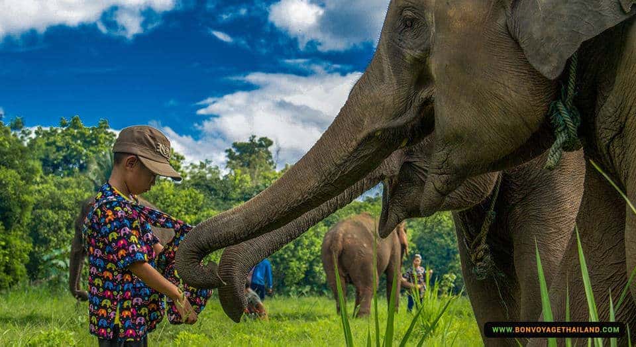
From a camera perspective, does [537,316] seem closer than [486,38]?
No

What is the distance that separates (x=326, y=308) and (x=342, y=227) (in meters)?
1.67

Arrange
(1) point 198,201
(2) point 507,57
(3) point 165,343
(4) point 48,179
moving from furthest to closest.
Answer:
(4) point 48,179 → (1) point 198,201 → (3) point 165,343 → (2) point 507,57

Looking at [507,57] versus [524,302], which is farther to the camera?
[524,302]

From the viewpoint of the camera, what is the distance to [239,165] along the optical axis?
5391 cm

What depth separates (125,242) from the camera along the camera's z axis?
3.27 metres

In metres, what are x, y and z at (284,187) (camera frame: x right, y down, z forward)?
(-0.12, 0.05, 2.58)

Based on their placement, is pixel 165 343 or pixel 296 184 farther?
pixel 165 343

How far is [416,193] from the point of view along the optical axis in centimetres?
296

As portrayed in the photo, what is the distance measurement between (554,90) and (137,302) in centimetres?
218

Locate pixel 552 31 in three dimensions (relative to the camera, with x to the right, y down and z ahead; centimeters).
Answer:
(63, -38, 197)

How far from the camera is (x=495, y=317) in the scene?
3766mm

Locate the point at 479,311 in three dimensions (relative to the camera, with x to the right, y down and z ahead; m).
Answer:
(0.85, 0.73, 3.83)

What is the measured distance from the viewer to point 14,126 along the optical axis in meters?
50.6

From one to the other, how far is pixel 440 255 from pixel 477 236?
3056 cm

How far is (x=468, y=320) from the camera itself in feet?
22.2

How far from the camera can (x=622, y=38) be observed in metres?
1.92

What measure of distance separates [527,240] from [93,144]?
50.4 metres

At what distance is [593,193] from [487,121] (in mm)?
502

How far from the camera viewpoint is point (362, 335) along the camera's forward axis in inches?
215

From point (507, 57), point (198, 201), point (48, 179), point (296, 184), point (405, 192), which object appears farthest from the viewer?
point (48, 179)

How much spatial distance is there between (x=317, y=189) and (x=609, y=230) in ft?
3.18

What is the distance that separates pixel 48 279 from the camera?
20.7 m
